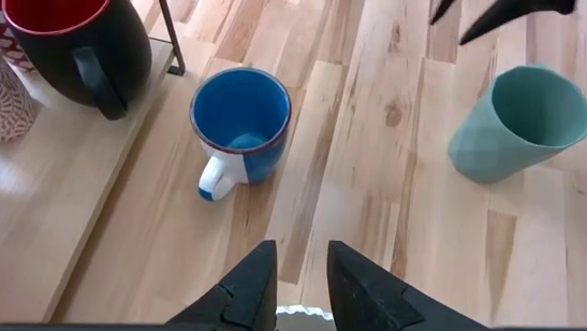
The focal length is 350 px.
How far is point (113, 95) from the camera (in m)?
0.29
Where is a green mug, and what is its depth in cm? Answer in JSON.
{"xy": [528, 118], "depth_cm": 36.1}
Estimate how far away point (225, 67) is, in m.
0.44
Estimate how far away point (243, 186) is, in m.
0.38
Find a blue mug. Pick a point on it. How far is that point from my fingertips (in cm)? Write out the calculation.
Where the fingertips would meet: pixel (307, 257), depth ≈ 11.0 cm
Blue mug: pixel (240, 113), depth ≈ 35.7 cm
Forward = object depth − fingertip depth = 35.7 − 11.0 = 24.7 cm
Right of the fingertips ≈ -4.5 cm
Down from the fingertips ≈ -10.4 cm
Distance = √(forward² + right² + down²) = √(24.7² + (-4.5)² + (-10.4)²) = 27.2 cm
